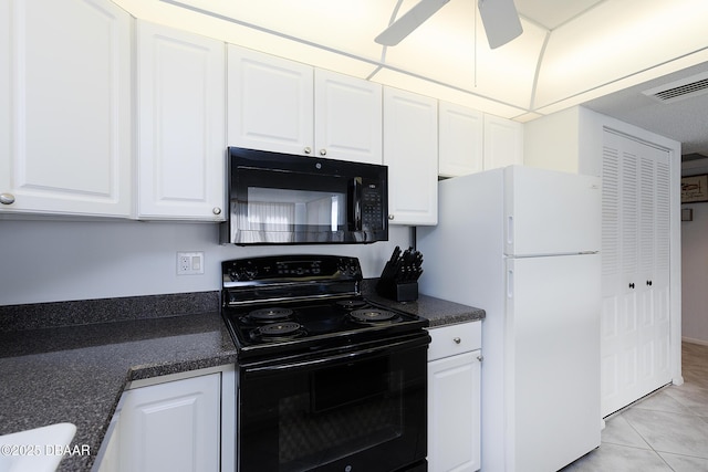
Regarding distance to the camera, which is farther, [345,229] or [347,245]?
[347,245]

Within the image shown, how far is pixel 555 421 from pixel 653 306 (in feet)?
5.81

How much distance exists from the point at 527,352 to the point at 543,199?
772 mm

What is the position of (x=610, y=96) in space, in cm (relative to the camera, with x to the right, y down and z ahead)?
(155, -84, 200)

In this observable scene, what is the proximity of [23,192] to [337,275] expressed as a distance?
1361 mm

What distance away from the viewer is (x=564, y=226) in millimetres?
1776

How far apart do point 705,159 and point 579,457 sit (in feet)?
12.4

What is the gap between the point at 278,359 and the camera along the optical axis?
1161 millimetres

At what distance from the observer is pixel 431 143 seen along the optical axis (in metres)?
2.01

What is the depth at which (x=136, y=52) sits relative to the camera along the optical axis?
1309 millimetres

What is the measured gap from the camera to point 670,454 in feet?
6.54

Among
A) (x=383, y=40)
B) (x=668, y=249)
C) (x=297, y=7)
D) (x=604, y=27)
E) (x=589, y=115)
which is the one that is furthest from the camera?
(x=668, y=249)

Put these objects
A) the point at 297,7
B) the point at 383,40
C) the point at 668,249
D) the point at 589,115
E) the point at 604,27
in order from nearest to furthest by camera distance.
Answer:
the point at 383,40, the point at 297,7, the point at 604,27, the point at 589,115, the point at 668,249

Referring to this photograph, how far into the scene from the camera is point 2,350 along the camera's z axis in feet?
3.69

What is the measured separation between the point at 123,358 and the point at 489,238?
1.63m

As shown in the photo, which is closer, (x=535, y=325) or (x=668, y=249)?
(x=535, y=325)

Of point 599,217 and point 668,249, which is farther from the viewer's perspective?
point 668,249

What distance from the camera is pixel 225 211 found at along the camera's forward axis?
4.84ft

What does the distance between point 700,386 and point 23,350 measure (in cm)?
461

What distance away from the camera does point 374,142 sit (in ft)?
5.93

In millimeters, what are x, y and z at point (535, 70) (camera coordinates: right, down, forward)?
(1176, -1072, 2139)

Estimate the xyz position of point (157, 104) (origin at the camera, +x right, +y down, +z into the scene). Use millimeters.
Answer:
(-795, -533, 1340)

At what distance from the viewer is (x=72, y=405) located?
0.78 m
